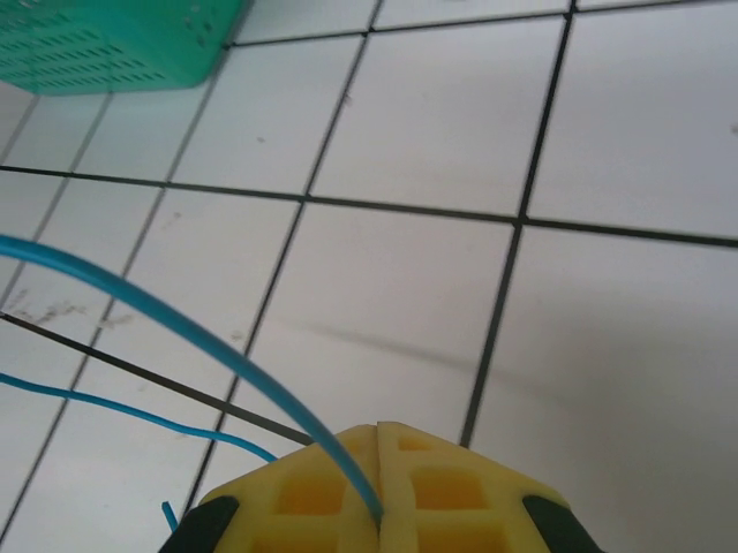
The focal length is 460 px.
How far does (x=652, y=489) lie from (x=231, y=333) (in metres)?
0.165

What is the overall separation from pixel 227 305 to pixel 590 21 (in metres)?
0.199

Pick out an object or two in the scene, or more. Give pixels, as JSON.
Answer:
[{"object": "blue cable", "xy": [173, 323]}]

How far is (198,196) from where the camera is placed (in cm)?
24.6

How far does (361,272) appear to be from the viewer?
0.620 ft

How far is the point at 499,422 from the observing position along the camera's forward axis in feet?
0.487

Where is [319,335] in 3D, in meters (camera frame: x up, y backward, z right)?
(-0.022, -0.186, -0.020)

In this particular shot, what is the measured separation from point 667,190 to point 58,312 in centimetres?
30.3

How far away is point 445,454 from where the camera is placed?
76mm

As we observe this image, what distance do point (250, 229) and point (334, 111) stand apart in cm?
7.3

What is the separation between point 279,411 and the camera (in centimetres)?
18.1

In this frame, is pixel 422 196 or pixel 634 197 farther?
pixel 422 196

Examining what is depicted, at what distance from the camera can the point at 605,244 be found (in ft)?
0.507

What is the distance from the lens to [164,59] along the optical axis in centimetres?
25.2

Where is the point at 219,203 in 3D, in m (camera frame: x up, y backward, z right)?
(0.041, -0.238, -0.078)

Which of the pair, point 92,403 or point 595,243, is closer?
point 595,243

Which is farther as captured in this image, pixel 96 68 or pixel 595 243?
pixel 96 68

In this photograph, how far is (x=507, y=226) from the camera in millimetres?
171
